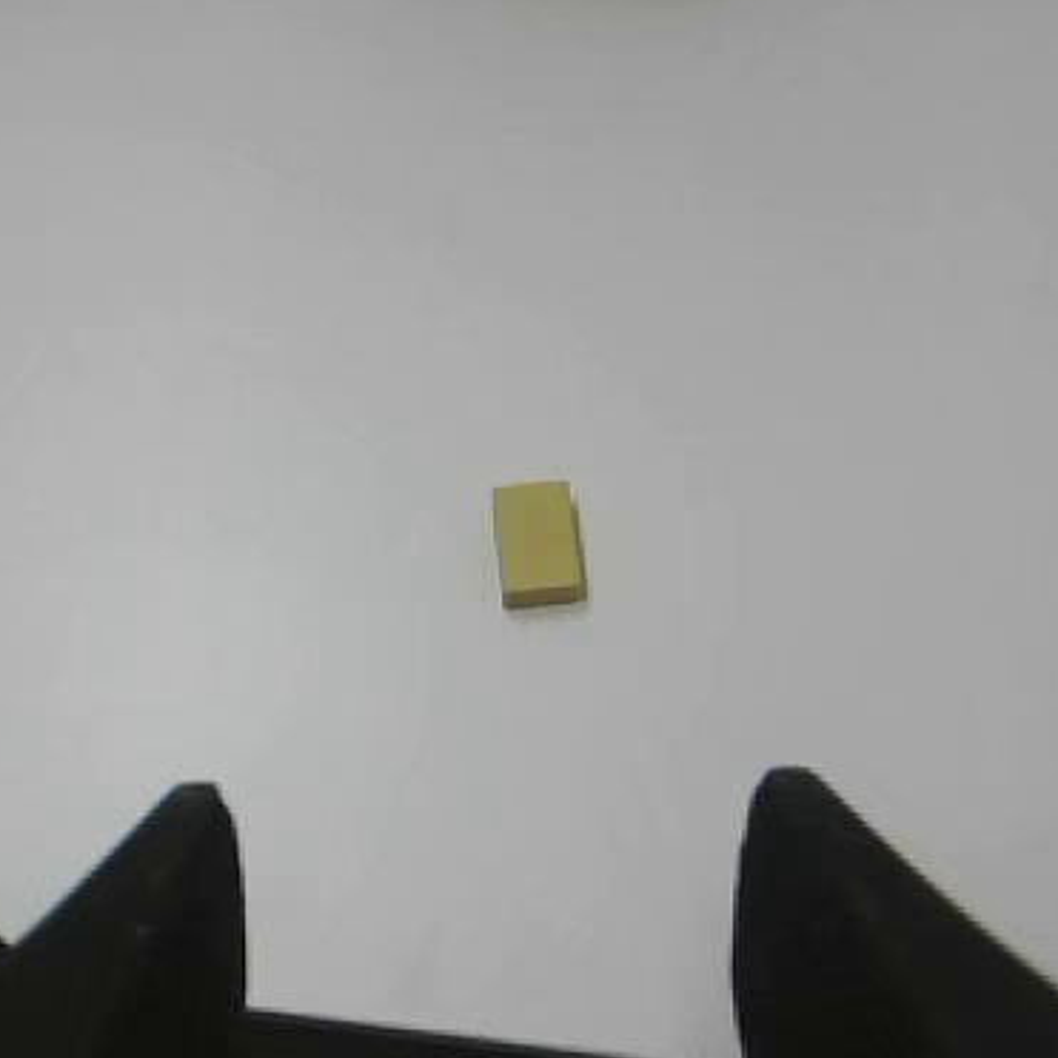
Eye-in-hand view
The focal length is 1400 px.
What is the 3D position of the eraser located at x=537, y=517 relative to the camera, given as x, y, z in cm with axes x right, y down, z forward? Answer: (0.8, -2.0, 37.2)
